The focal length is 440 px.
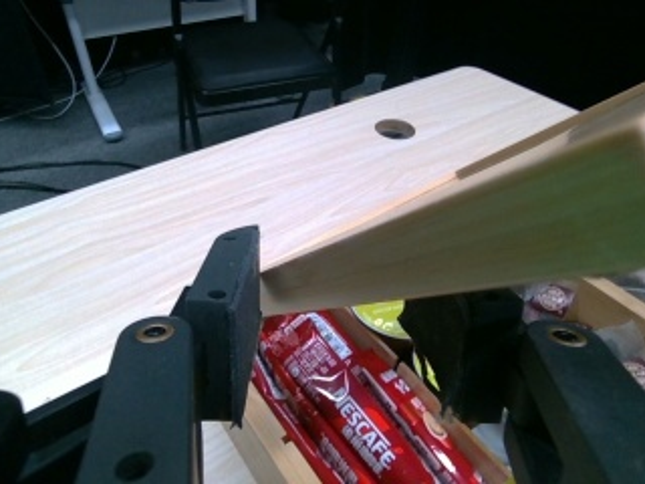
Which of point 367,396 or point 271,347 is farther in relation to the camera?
point 271,347

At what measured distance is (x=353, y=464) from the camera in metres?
0.191

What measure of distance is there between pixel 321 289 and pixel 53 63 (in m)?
2.146

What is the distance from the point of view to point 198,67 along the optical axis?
1.131 m

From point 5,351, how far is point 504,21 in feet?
4.940

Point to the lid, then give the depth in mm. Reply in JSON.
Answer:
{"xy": [519, 202], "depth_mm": 48}

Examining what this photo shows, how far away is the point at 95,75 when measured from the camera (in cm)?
181.7

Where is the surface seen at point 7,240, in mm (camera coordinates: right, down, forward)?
(-276, -1, 365)

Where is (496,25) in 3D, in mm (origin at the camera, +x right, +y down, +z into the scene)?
(537, -670, 1377)

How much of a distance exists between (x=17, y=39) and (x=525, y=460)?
1810 millimetres

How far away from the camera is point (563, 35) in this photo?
118.8 centimetres

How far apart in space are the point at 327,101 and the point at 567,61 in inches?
36.87

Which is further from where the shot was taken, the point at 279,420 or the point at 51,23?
the point at 51,23

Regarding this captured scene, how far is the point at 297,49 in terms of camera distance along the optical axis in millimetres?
1256

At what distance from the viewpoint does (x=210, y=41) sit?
126.1cm

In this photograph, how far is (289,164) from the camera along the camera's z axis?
0.477 meters

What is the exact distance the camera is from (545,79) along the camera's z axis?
126.6 centimetres

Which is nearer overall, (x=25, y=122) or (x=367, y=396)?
(x=367, y=396)
